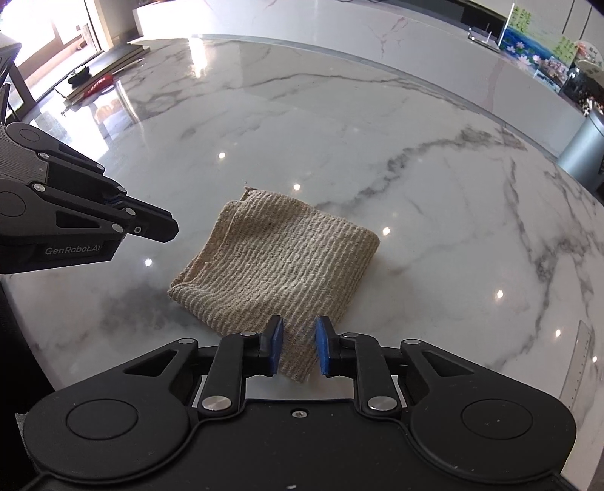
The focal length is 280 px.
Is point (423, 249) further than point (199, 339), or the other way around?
point (423, 249)

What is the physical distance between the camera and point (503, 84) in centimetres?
86.9

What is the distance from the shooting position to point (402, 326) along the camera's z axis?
0.197m

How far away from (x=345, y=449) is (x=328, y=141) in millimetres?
289

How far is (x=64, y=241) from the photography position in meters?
0.090

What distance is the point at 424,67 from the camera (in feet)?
3.455

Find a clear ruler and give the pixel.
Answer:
(577, 362)

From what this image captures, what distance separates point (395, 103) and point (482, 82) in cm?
112.3

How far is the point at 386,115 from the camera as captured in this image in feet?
1.025

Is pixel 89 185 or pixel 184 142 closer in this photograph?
pixel 89 185

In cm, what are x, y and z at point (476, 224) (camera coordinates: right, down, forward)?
(17.4, -3.0, 24.0)

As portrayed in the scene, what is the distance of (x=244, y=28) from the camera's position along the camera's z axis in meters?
1.301

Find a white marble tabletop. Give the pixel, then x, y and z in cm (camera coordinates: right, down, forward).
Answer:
[339, 125], at (4.5, -14.8, 29.9)

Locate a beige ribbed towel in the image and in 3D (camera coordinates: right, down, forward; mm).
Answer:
(277, 260), at (-14, 4, 179)

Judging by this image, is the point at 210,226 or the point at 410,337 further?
the point at 210,226

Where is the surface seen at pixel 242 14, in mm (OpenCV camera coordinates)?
(-350, -1438, 1218)

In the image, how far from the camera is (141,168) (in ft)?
0.892

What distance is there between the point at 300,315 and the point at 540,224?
0.993 feet

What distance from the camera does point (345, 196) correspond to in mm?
250

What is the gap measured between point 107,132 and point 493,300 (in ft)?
1.676
